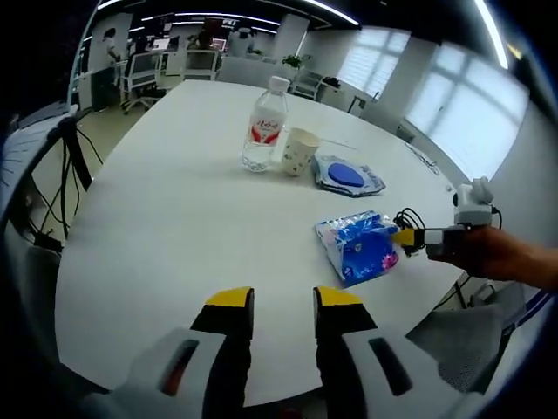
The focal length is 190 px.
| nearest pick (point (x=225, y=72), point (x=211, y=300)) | Point (x=211, y=300). |
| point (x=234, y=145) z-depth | 0.386 metres. |
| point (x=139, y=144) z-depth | 0.294 metres. |
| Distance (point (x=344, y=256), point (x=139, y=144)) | 0.456 metres. |
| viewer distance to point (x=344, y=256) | 0.248 metres. |
